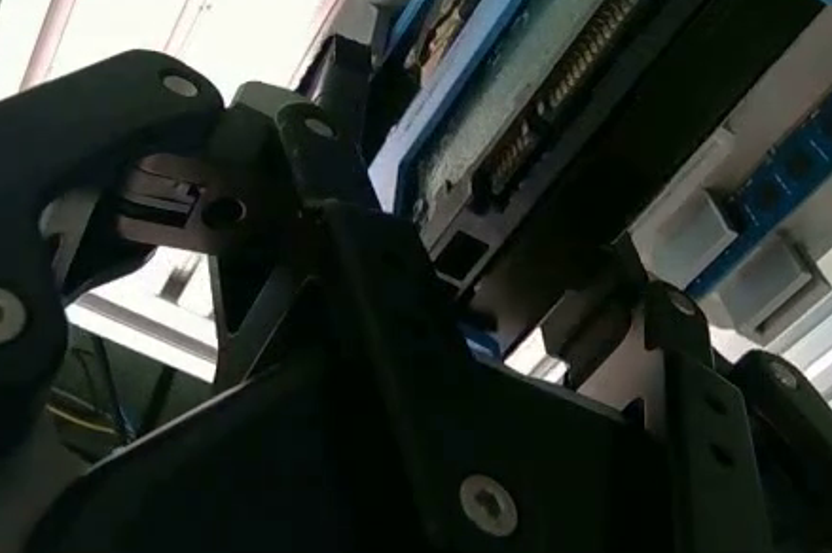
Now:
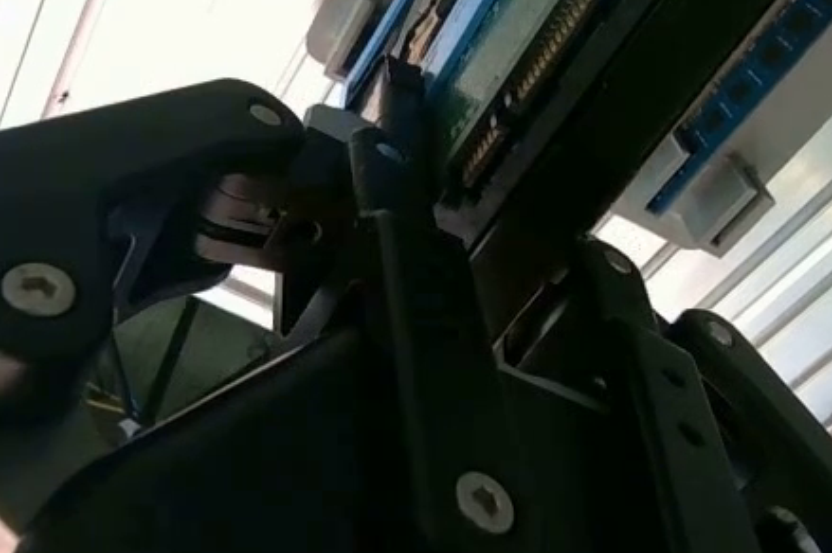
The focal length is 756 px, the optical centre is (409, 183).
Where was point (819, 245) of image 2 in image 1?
out of view
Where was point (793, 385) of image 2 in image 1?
out of view
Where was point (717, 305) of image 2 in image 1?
hidden
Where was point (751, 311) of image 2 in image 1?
hidden
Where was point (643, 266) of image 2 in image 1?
hidden
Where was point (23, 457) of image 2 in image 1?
on the gripper
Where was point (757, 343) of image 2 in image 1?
hidden
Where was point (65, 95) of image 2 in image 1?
hidden
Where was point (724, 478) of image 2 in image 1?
on the gripper
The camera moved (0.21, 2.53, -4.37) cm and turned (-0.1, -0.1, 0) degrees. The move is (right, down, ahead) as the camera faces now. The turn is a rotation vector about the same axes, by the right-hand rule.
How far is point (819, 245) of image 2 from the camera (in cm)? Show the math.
Same point in image 1: out of view, so can't triangulate
Estimated depth ≈ 36.1 cm
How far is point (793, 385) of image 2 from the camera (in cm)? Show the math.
Same point in image 1: out of view, so can't triangulate
Estimated depth ≈ 41.3 cm
